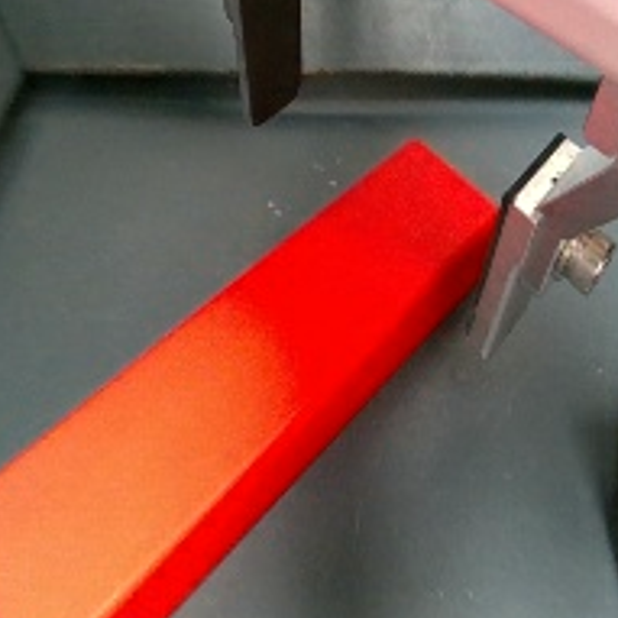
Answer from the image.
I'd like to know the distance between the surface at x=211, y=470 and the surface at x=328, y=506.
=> 3.6 cm
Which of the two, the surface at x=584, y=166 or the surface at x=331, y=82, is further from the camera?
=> the surface at x=331, y=82
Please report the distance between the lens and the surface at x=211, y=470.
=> 11.6 cm
